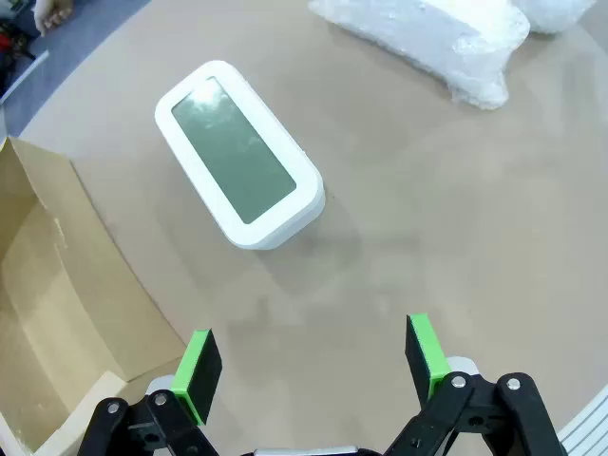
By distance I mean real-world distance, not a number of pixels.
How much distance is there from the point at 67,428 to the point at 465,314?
0.298 metres

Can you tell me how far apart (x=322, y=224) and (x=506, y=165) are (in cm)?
15.0

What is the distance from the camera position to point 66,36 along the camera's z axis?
155.5 centimetres

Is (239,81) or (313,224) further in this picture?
(313,224)

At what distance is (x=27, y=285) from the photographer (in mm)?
290

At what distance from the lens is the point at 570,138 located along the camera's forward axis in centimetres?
22.3

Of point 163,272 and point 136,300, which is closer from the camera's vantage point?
point 136,300

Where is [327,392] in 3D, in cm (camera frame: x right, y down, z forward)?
(1.5, 11.8, 23.6)

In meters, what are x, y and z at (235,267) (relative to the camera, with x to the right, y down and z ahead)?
(-0.054, 0.026, 0.257)

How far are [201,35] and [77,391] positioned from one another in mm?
375

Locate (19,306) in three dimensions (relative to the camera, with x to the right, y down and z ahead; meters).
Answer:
(-0.328, 0.084, 0.289)

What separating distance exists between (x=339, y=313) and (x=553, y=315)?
170 millimetres

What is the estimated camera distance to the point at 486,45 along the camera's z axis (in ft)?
0.556

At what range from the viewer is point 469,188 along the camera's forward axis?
23.5 cm

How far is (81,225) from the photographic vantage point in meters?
0.241

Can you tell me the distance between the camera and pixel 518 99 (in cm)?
23.4

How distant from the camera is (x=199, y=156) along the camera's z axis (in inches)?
8.62

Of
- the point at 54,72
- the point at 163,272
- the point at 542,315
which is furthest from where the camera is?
the point at 54,72

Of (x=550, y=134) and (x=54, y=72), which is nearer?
(x=550, y=134)

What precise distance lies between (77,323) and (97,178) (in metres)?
0.143

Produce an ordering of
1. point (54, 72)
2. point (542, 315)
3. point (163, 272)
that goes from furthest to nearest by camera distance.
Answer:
point (54, 72)
point (163, 272)
point (542, 315)

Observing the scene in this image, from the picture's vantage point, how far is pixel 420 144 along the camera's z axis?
0.244 meters

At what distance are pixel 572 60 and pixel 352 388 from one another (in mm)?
353
